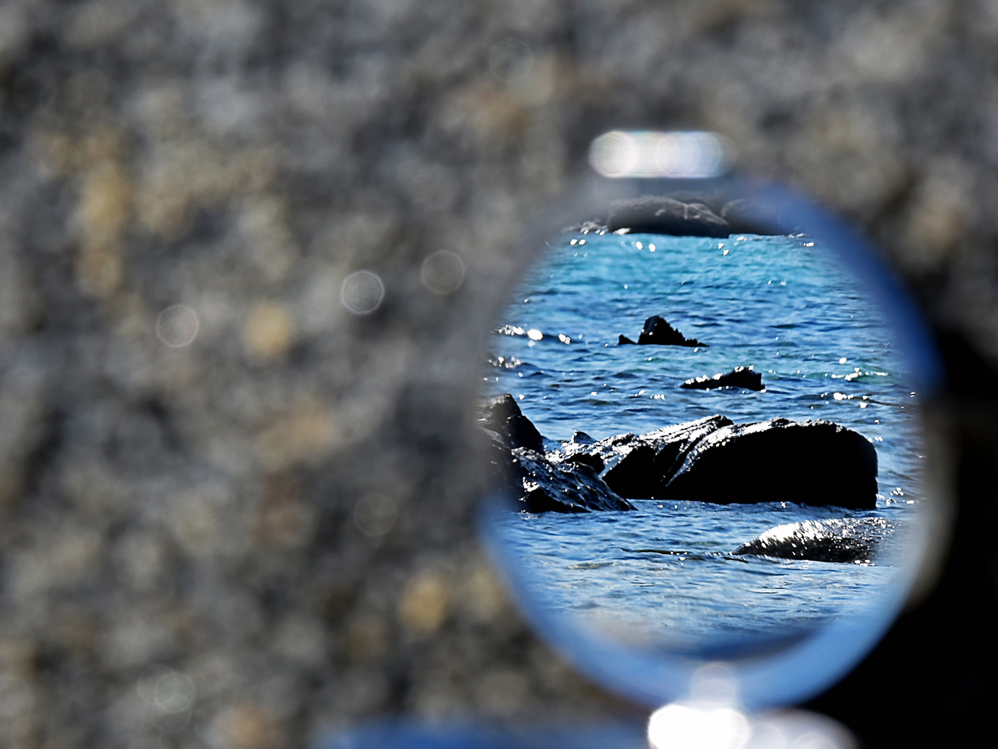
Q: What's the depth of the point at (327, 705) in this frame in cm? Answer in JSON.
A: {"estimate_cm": 26.9}
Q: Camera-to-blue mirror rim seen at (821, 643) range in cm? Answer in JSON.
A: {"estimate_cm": 26.7}
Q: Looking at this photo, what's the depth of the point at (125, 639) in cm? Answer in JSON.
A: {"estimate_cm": 26.9}
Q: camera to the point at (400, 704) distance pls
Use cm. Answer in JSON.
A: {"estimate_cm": 26.9}
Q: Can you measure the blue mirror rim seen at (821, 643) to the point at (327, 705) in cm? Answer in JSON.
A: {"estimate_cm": 6.5}
